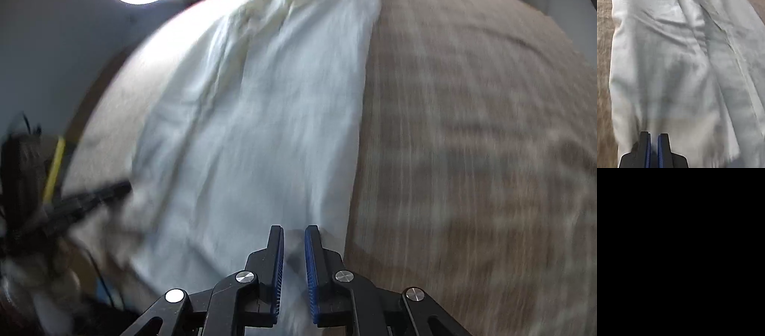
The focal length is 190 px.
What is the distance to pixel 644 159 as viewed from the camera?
89 millimetres

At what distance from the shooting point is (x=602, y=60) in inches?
5.94

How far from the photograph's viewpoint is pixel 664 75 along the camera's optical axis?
0.161m

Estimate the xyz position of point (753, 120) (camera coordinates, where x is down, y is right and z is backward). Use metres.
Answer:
(0.037, 0.076, -0.187)

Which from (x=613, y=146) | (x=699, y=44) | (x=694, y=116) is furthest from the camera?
(x=699, y=44)

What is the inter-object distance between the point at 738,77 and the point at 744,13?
15.5 cm

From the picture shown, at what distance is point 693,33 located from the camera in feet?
0.687

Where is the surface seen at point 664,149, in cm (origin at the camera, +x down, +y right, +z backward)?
(3.6, -0.9, -10.1)

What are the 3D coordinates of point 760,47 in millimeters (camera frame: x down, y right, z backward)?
(-54, 119, -264)

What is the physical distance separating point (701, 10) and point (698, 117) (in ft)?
0.498

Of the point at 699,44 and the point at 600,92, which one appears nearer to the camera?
the point at 600,92

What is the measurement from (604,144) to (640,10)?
0.466ft

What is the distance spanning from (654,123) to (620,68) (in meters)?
0.052

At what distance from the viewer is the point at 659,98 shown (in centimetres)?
15.0

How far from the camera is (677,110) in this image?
0.153m

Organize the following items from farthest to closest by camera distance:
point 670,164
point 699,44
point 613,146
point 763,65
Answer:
point 763,65 → point 699,44 → point 613,146 → point 670,164

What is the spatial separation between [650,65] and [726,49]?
0.354 ft

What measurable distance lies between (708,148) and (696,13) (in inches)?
6.51

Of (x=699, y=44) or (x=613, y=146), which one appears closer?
(x=613, y=146)

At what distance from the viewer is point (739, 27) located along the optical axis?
267 millimetres

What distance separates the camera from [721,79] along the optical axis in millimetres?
195

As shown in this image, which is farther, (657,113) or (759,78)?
(759,78)

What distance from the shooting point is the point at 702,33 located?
0.708 ft
